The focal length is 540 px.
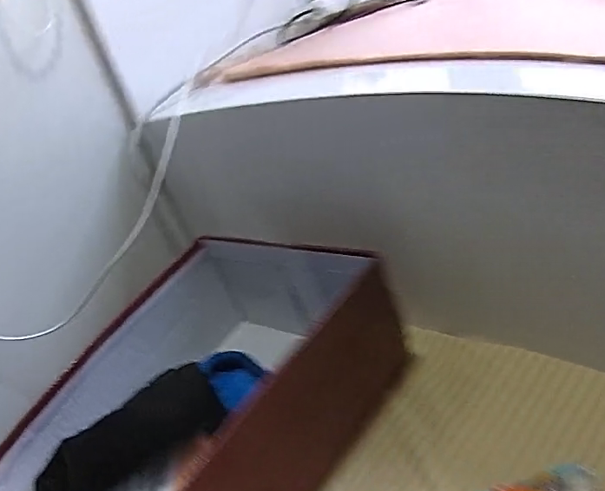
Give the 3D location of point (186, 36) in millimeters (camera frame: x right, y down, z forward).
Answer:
(-132, -238, 561)

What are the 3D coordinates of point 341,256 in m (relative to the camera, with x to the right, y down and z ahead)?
(0.027, 0.007, 0.368)

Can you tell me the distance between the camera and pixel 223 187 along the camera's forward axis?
1.662ft

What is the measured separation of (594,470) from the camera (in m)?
0.261

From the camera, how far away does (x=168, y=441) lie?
0.337 metres

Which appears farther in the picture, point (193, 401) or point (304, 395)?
point (193, 401)

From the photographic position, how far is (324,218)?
0.433 metres

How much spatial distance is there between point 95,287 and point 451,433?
0.393 m

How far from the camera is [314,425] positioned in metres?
0.315

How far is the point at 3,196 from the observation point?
458mm

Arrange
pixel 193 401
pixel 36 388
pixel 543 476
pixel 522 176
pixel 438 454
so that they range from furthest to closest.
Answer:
pixel 36 388 > pixel 193 401 > pixel 438 454 > pixel 522 176 > pixel 543 476

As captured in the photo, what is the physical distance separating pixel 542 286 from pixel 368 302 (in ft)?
0.373

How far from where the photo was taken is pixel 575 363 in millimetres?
333

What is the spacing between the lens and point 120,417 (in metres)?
0.351

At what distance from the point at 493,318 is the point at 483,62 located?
18.1cm

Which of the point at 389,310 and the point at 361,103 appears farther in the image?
the point at 389,310

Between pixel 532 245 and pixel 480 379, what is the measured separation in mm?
109

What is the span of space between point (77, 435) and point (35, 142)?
0.927 feet

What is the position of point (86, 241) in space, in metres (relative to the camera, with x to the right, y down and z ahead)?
(-0.224, -0.013, 0.529)

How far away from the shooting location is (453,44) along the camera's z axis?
37.2 cm

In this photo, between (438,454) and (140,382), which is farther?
(140,382)

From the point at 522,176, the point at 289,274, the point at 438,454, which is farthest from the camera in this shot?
the point at 289,274

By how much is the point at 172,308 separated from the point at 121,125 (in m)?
0.219
